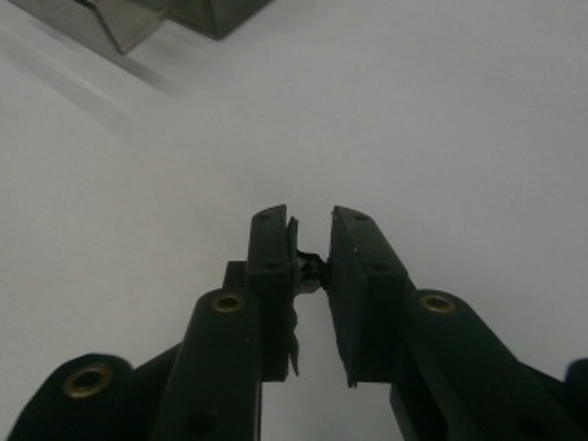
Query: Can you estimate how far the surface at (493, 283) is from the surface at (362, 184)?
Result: 7.4 centimeters
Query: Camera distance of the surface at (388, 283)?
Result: 6.8 centimeters
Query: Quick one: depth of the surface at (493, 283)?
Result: 17.5 centimeters
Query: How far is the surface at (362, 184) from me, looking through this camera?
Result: 20.5 centimeters
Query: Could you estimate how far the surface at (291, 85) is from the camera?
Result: 24.6 centimeters
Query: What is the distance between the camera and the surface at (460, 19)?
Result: 26.9 centimeters
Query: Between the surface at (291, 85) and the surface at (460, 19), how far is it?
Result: 12.4 centimeters
